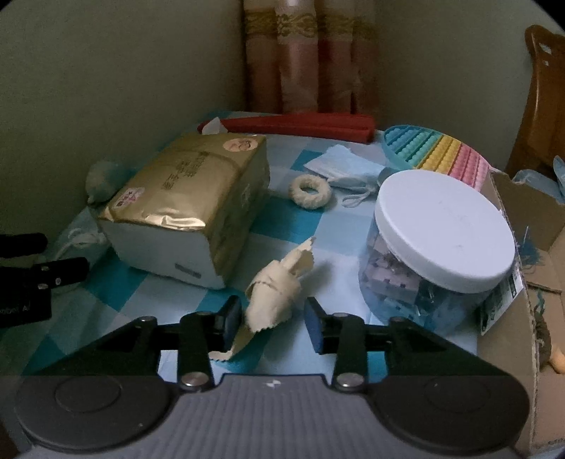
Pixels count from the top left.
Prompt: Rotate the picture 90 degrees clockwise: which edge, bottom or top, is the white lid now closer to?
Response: bottom

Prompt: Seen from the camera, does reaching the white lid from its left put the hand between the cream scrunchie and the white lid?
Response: yes

